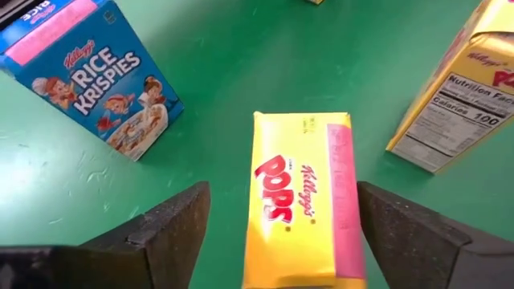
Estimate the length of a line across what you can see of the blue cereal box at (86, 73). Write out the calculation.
Real size ≈ 7.3 cm
Edges: (61, 111), (125, 19)
Size in pixels = √((125 - 61)² + (111 - 19)²) = 112 px
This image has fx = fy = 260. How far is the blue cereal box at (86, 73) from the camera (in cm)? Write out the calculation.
Distance = focal length × real size / size in pixels = 260 × 7.3 / 112 = 16.9 cm
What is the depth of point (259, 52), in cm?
28.9
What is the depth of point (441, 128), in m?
0.17
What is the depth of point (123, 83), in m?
0.19
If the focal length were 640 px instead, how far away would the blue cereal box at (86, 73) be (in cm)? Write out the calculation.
Distance = focal length × real size / size in pixels = 640 × 7.3 / 112 = 41.7 cm
